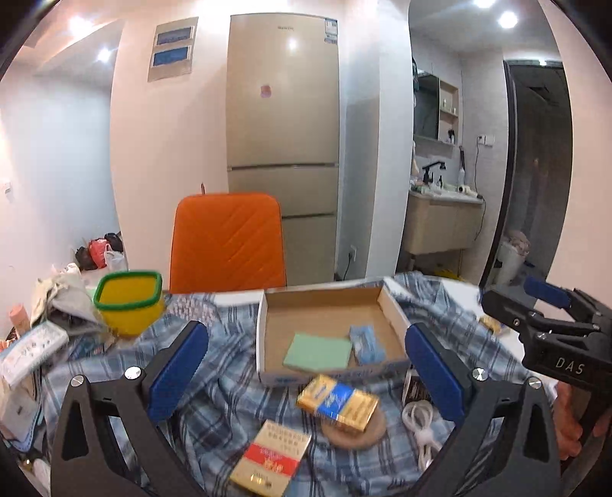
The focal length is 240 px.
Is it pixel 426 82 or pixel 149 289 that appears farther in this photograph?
pixel 426 82

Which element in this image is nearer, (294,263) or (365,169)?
(294,263)

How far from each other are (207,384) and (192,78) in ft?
5.38

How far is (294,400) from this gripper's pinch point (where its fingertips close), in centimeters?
21.2

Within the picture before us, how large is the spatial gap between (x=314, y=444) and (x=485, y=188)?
7.100ft

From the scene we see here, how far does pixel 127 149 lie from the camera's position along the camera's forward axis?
112.9 cm

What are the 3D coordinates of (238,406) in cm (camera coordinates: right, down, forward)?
(-8.2, 18.6, 23.9)

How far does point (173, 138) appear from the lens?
3.945 feet

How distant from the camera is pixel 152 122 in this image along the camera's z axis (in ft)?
3.65

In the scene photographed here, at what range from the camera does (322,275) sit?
4.206 ft

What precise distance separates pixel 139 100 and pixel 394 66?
1.61 metres

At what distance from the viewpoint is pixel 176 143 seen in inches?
48.24

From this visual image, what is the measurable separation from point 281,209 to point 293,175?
0.17 metres

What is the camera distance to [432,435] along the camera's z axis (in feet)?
0.61

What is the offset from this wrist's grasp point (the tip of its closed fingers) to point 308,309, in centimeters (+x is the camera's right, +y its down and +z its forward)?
(0.7, 6.9, 31.1)

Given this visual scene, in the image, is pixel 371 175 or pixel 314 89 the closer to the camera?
pixel 314 89

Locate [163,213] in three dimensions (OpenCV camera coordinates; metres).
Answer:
(-0.968, -0.290, 1.390)

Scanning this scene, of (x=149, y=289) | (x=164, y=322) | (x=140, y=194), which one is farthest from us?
(x=140, y=194)

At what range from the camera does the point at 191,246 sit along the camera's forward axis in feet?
2.19

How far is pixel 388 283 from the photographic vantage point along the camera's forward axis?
547 millimetres

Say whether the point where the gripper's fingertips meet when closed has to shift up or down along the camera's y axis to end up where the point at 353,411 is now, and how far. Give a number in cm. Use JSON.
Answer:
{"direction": "down", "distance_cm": 14.2}

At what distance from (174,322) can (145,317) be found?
0.176 feet

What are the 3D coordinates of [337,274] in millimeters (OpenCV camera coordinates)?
(267, 159, 1906)

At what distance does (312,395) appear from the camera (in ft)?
0.79

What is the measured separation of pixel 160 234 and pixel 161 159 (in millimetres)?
525

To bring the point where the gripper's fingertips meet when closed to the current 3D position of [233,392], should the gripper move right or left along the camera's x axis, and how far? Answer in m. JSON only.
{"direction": "left", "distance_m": 0.094}

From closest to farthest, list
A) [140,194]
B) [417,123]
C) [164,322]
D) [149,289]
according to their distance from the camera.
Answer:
[164,322] → [149,289] → [140,194] → [417,123]
